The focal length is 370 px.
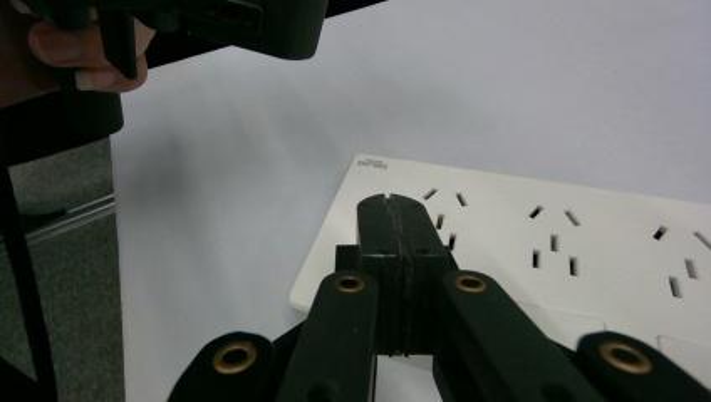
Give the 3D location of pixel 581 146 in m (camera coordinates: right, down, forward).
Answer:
(0.128, -0.031, 0.204)

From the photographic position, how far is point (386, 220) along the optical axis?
0.308 ft

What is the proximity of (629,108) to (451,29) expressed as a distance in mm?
152

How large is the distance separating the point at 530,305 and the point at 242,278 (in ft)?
0.40

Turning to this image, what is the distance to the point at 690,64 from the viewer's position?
24.3cm

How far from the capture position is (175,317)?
0.535 feet

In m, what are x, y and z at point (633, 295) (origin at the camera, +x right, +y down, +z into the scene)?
(0.095, 0.032, 0.123)

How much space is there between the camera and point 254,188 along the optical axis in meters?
0.21

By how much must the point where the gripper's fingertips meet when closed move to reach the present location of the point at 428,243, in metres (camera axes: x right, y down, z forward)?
(0.008, 0.001, -0.030)

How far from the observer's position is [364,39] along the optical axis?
31.3cm

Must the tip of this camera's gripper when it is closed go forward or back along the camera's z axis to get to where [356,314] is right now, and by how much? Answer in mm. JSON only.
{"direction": "back", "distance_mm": 49}

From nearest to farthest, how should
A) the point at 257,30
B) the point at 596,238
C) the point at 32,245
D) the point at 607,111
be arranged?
the point at 257,30, the point at 596,238, the point at 607,111, the point at 32,245

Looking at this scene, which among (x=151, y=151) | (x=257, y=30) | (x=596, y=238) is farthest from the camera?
(x=151, y=151)

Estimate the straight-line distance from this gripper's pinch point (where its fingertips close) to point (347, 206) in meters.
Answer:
0.05

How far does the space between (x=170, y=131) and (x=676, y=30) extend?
1.242 ft

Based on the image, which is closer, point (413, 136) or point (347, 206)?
point (347, 206)

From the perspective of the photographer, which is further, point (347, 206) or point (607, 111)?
point (607, 111)

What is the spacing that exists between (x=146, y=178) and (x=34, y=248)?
124.1cm

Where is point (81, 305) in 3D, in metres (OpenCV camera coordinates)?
(-0.733, 0.279, 0.970)

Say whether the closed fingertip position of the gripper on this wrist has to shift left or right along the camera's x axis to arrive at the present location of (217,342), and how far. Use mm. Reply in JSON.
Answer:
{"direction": "left", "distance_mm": 31}

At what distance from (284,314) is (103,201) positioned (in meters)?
1.31

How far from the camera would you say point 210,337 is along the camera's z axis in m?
0.15

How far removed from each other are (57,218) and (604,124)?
1463 millimetres

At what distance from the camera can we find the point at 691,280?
0.407 feet

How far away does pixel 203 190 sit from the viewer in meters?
0.21

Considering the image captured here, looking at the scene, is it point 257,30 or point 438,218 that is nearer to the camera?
point 257,30

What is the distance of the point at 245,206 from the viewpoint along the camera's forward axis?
0.661 feet
